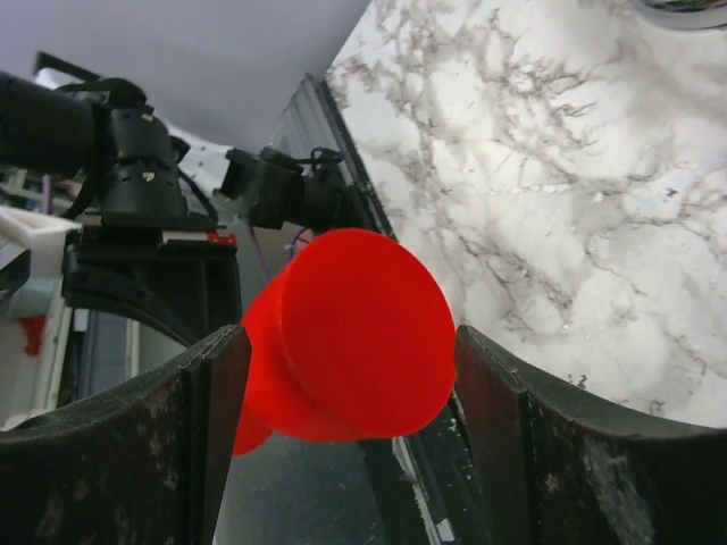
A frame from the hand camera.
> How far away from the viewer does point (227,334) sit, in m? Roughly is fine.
Around 0.13 m
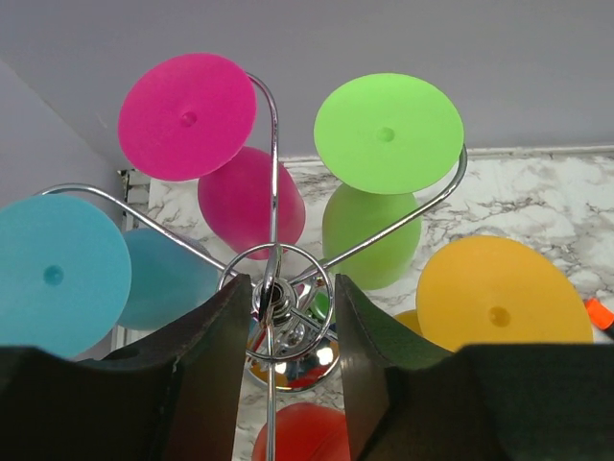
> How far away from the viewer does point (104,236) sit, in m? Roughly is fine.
Around 0.17 m
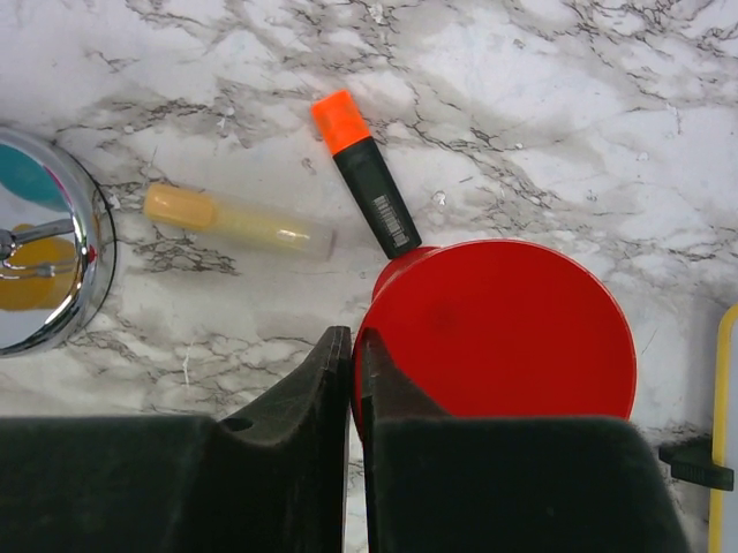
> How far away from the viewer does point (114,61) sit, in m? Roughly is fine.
Around 0.28 m
